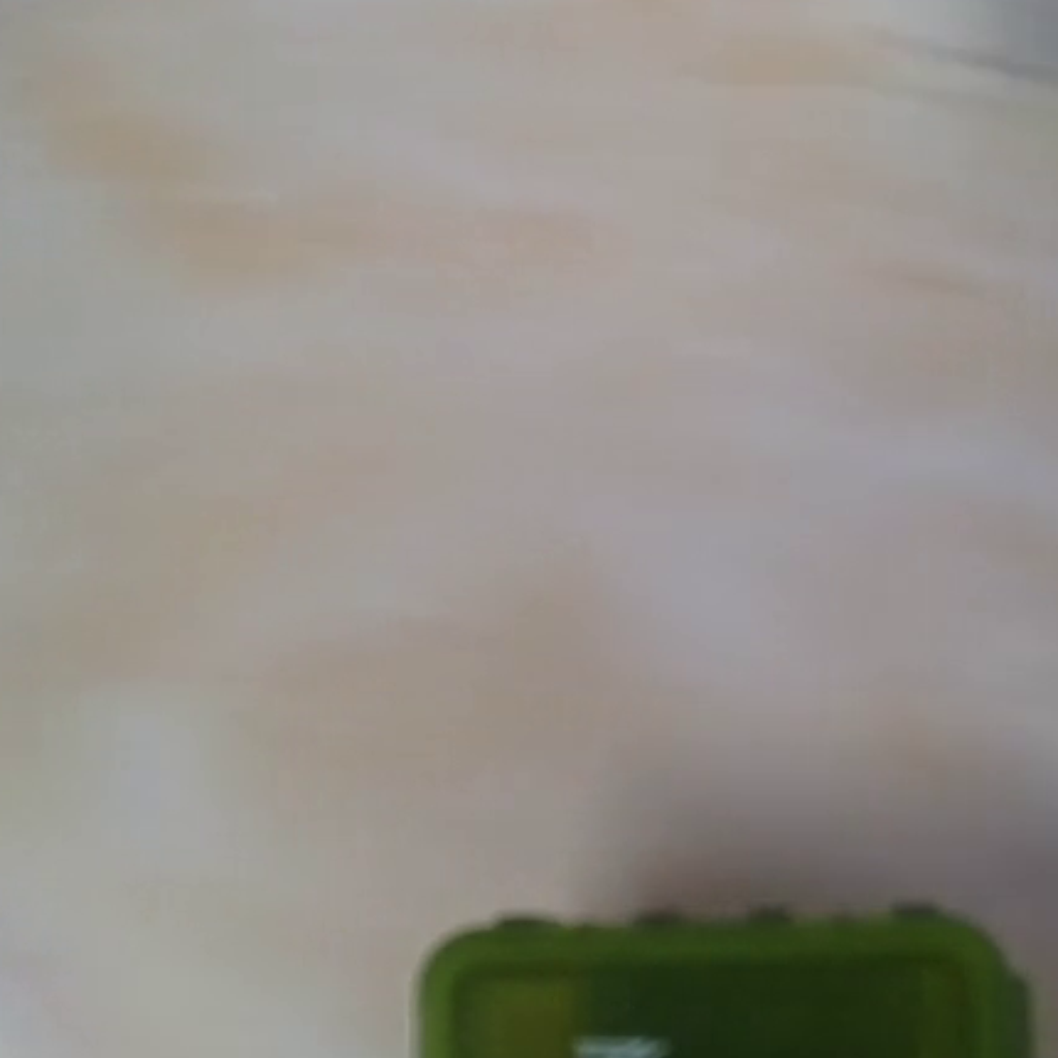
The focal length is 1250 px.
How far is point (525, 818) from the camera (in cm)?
10.8
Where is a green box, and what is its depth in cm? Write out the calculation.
Position in the image: (768, 1039)
Opposite edges: (419, 1038), (1029, 1038)
Apparent span = 1029 - 419 = 610 px
True span ~ 4.2 cm
Distance from the camera = focal length * true span / apparent span = 1250 * 4.2 / 610 = 8.6 cm
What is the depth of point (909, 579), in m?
0.11
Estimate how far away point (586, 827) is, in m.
0.11
